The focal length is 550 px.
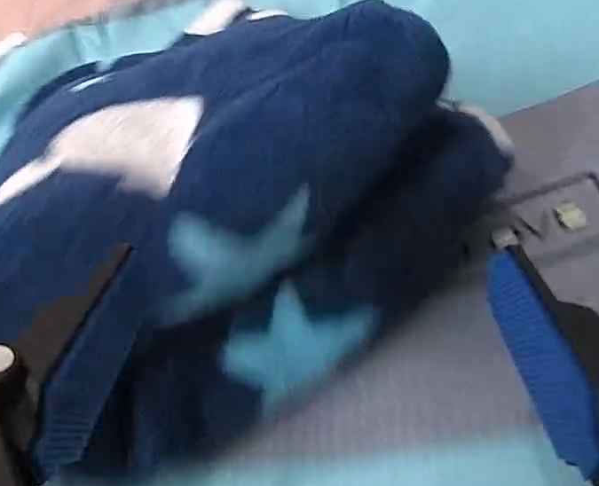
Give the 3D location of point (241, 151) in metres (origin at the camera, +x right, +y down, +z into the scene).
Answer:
(-0.016, -0.026, 0.152)

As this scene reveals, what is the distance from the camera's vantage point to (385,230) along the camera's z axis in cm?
17.9

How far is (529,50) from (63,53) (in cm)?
41.9

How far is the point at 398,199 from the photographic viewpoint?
17.9 centimetres

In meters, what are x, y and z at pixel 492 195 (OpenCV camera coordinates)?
(0.070, -0.015, 0.191)

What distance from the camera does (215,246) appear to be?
15.4 centimetres

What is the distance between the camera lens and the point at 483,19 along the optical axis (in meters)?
0.341

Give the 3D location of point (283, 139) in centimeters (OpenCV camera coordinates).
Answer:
(-0.5, -2.9, 15.3)

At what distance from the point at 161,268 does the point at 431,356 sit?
92 mm

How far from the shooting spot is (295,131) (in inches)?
6.01

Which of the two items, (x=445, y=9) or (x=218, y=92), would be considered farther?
(x=445, y=9)

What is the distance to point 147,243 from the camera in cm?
15.3

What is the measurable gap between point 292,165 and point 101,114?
0.082 m

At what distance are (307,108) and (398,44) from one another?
3.5 centimetres

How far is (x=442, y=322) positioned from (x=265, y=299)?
6.1cm

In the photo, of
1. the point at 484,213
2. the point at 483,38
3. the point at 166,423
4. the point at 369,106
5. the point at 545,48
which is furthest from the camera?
the point at 483,38

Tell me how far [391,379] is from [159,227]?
0.298 ft

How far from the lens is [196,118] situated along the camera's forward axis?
166mm

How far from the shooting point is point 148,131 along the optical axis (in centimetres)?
17.1

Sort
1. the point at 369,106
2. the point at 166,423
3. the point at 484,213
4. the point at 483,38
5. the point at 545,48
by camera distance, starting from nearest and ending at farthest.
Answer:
the point at 369,106 → the point at 166,423 → the point at 484,213 → the point at 545,48 → the point at 483,38

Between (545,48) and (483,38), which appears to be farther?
(483,38)

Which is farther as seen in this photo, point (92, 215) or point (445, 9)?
point (445, 9)

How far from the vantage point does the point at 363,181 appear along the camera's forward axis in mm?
165
